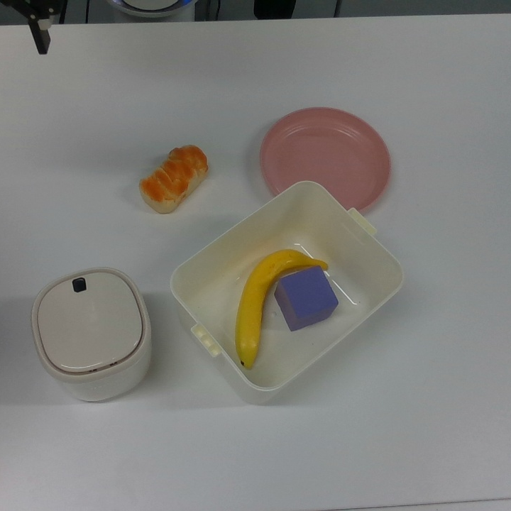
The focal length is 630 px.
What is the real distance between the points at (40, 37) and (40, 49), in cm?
1.2
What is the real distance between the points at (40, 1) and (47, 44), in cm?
5.1
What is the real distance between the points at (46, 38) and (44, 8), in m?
0.039
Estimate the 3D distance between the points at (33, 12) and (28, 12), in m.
0.005
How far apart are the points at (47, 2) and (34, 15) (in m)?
0.020
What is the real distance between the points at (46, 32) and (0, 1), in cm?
4.9
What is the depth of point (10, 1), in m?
0.529
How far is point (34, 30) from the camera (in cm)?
56.0
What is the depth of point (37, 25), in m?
0.561
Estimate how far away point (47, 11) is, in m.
0.541
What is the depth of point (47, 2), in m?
0.533
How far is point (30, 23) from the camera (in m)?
0.554
